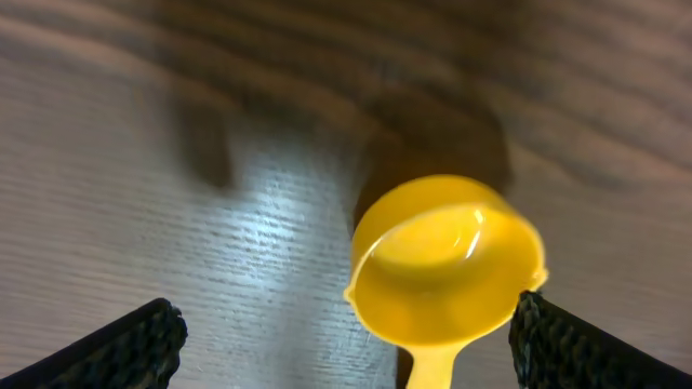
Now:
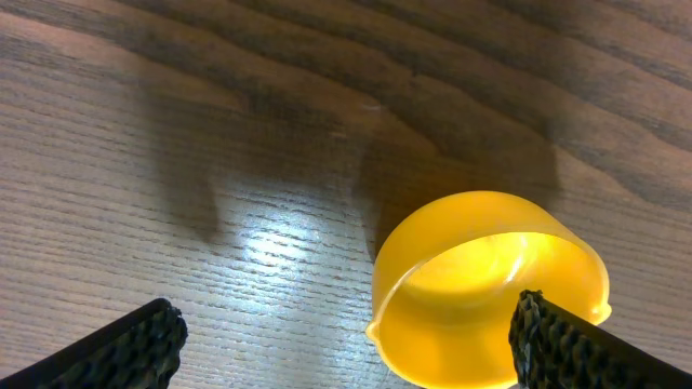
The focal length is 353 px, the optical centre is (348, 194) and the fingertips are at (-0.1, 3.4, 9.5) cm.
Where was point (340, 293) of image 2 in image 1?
[323, 268]
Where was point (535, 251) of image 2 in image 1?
[490, 229]
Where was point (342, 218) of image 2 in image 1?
[324, 203]
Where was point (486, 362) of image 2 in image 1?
[450, 325]
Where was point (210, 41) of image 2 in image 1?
[207, 48]
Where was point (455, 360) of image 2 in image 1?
[424, 324]
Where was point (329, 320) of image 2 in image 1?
[315, 292]
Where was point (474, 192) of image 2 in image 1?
[437, 176]
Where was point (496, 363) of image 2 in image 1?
[459, 326]
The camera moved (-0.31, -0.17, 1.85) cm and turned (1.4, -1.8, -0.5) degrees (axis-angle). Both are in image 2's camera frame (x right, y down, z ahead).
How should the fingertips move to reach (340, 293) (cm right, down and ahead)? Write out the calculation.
Same point in image 1: (323, 268)
Lens distortion: small
Corrected for the turn = (323, 268) rotated by (-1.4, 1.8, 0.5) degrees = (333, 277)
Shift in y = 277 − 293 = -16 px
Pixels from centre = 277 − 194 = 83 px
Depth = (focal length × move down − pixels from centre × move ahead) ÷ shift = (353 × (-0.17) − 83 × 1.85) ÷ (-16) = (-60.01 − 153.55) ÷ (-16) = -213.56 ÷ (-16) = 13.3 cm
Right of the camera = (x − centre x) × depth ÷ focal length = (340 − 348) × 13.3 ÷ 353 = -0.3 cm
Down from the camera = (y − centre y) × depth ÷ focal length = (293 − 194) × 13.3 ÷ 353 = 3.7 cm
From the fingertips = (right, down, depth) − fingertips = (-0.3, 3.7, 13.3) − (-0.1, 3.4, 9.5) = (-0.2, 0.3, 3.8) cm
Would closing now pinch that exact spot? no
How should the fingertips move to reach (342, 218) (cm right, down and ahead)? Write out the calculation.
Same point in image 1: (324, 203)
Lens distortion: small
Corrected for the turn = (324, 203) rotated by (-1.4, 1.8, 0.5) degrees = (335, 211)
Shift in x = 335 − 342 = -7 px, too small to triangulate
Depth ≈ 11.9 cm
Right of the camera = (x − centre x) × depth ÷ focal length = (342 − 348) × 11.9 ÷ 353 = -0.2 cm
Down from the camera = (y − centre y) × depth ÷ focal length = (218 − 194) × 11.9 ÷ 353 = 0.8 cm
From the fingertips = (right, down, depth) − fingertips = (-0.2, 0.8, 11.9) − (-0.1, 3.4, 9.5) = (-0.1, -2.6, 2.4) cm
Would closing now pinch that exact spot? no
